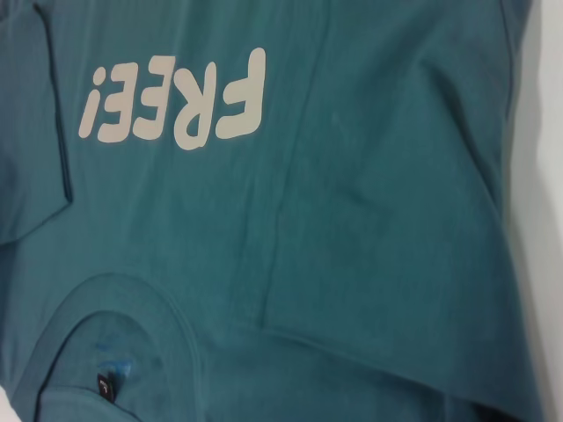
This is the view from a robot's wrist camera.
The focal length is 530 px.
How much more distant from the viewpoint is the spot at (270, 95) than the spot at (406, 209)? 0.061 meters
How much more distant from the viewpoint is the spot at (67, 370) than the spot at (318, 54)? 0.096 meters
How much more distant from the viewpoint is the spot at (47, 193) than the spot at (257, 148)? 0.123 meters
